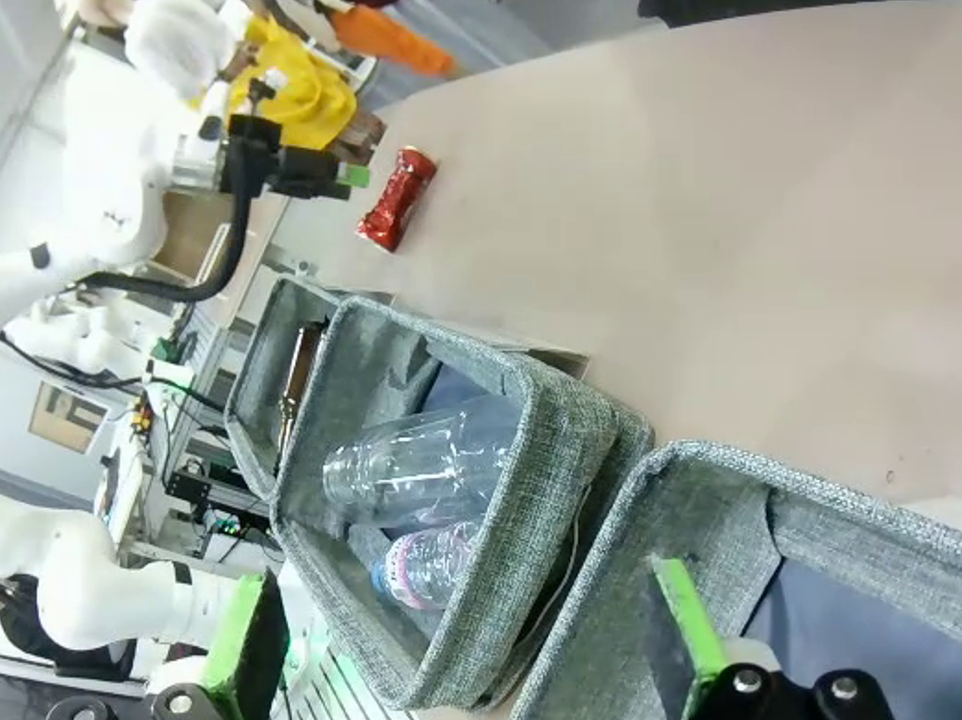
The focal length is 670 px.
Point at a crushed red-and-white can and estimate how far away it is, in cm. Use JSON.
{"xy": [383, 224], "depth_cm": 77.4}
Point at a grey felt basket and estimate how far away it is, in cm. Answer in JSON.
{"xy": [379, 362], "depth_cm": 60.5}
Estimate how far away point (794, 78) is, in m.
0.37
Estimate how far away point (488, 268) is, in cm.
61.0
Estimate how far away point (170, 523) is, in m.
2.37
